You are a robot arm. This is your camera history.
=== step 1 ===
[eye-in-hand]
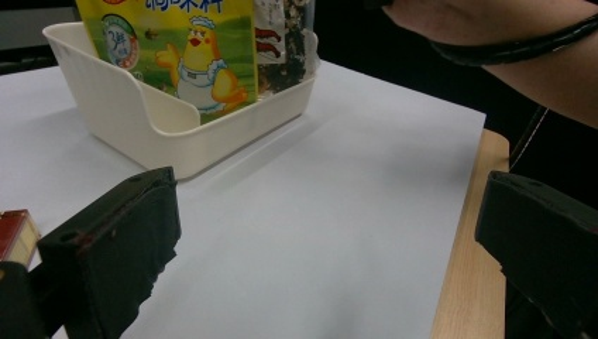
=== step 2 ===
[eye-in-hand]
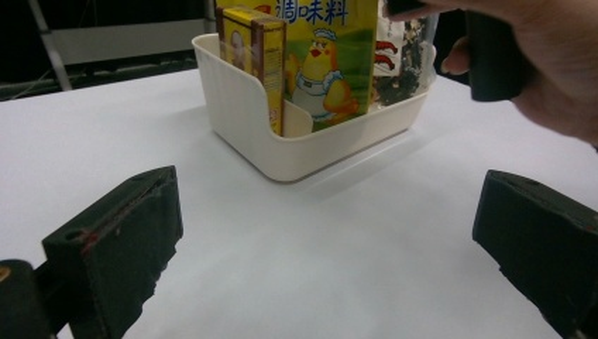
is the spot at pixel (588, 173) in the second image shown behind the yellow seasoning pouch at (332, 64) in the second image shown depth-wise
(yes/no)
yes

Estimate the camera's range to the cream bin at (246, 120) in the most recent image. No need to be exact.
~10 inches

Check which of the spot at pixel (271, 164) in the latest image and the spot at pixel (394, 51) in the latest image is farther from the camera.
the spot at pixel (394, 51) in the latest image

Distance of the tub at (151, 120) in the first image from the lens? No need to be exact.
~8 inches

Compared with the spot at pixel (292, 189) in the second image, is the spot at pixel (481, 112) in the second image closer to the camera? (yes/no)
no

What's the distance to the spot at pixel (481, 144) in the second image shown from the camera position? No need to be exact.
~14 inches

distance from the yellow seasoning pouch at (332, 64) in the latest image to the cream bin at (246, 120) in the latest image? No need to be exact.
~3 inches

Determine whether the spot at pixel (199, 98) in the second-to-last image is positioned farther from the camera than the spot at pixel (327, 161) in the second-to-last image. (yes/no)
no

